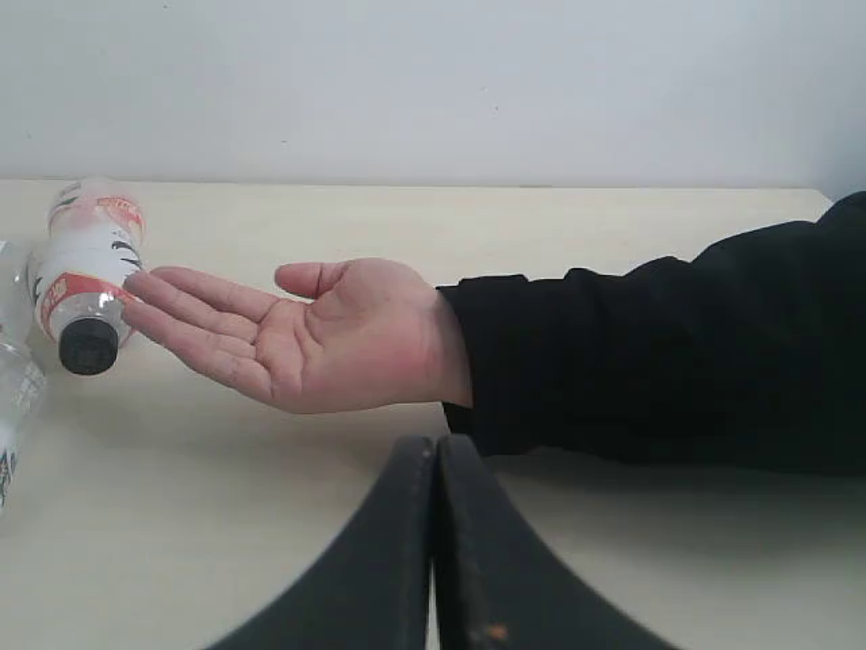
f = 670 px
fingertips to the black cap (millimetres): 327
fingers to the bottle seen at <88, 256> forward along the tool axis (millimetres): 304
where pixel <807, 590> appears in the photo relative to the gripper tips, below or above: below
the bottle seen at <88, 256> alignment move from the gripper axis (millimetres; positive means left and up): [+211, -48]
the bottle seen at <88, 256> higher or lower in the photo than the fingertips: higher
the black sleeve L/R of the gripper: right
